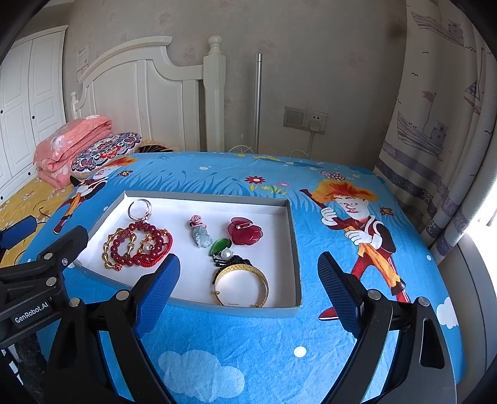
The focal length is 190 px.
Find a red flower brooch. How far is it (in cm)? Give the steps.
Location: (245, 231)
Endpoints: (227, 231), (262, 231)
Apparent size = 262 - 227 = 35 px
True size ~ 4.4 cm
Depth = focal length * true size / apparent size = 190 * 4.4 / 35 = 23.9 cm
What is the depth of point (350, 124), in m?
0.643
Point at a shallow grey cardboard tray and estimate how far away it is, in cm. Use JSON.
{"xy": [294, 236], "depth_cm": 23.0}
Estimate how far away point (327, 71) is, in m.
0.554
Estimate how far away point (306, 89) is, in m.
0.624
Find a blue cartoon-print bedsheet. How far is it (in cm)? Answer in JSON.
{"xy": [235, 345], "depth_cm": 14.9}
